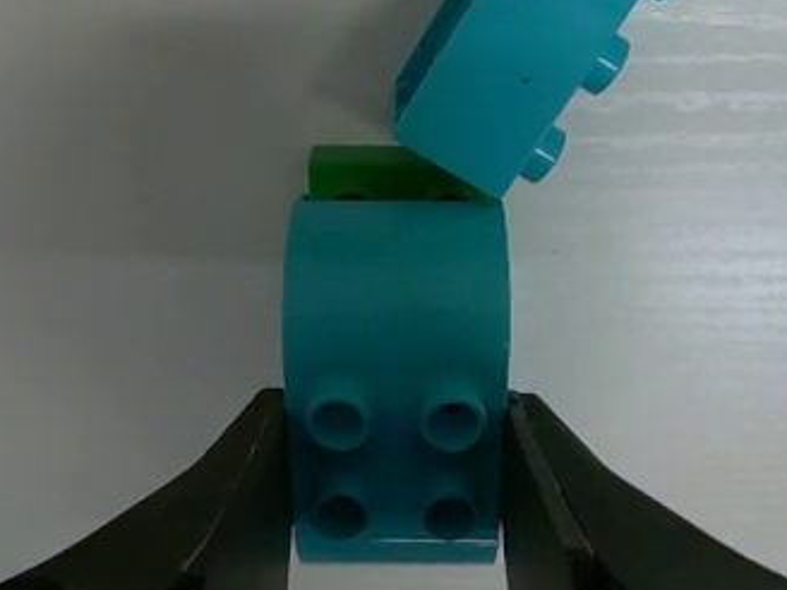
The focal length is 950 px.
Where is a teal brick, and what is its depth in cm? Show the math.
Position in the image: (394, 322)
Opposite edges: (397, 200), (397, 562)
Apparent size = 562 - 200 = 362 px
True size ≈ 5.4 cm
Depth = focal length × true size / apparent size = 950 × 5.4 / 362 = 14.2 cm
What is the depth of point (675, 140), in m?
0.165
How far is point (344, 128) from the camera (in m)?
0.164
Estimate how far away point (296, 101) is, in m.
0.162
